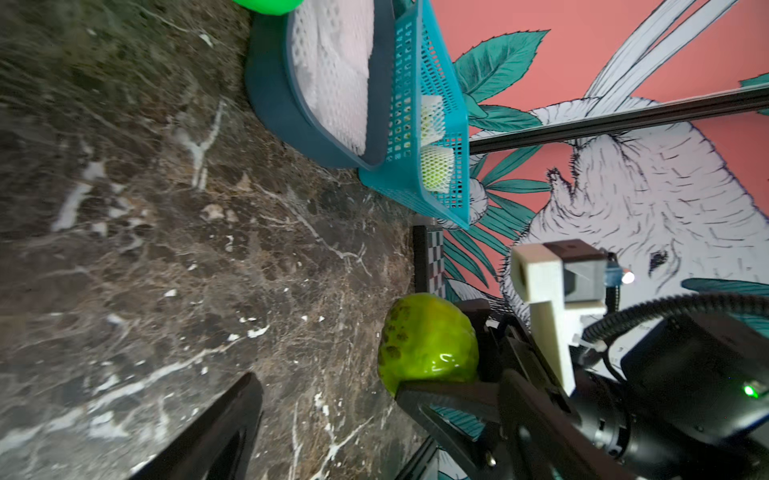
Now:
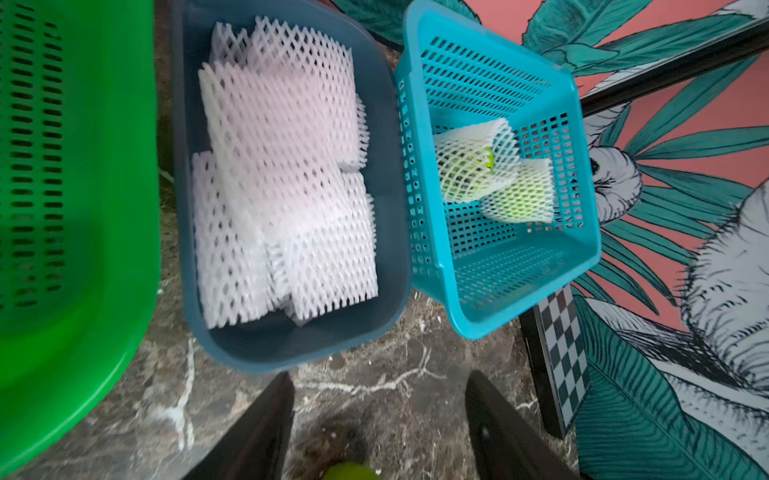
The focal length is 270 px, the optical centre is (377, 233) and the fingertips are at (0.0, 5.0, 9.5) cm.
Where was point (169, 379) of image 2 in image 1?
[199, 119]
